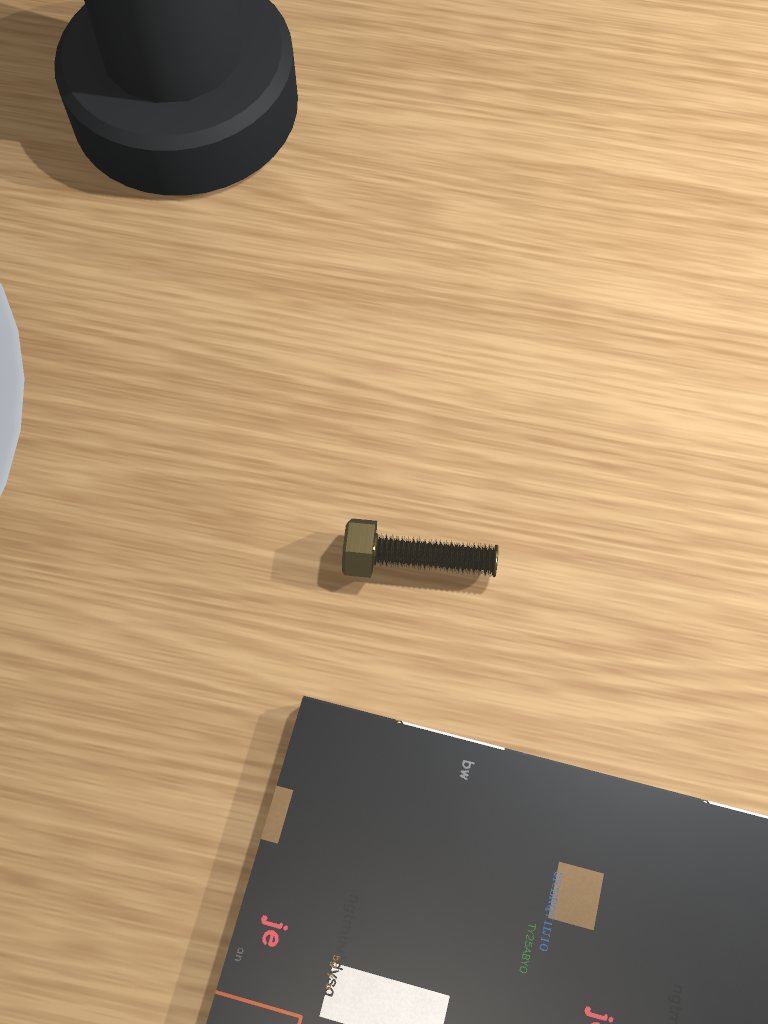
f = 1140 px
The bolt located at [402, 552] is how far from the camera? Close to 395 millimetres.
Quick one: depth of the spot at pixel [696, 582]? About 405 millimetres from the camera.
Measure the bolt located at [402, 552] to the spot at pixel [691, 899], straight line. Straight line: 145 millimetres.
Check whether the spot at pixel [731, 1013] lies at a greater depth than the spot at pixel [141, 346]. No
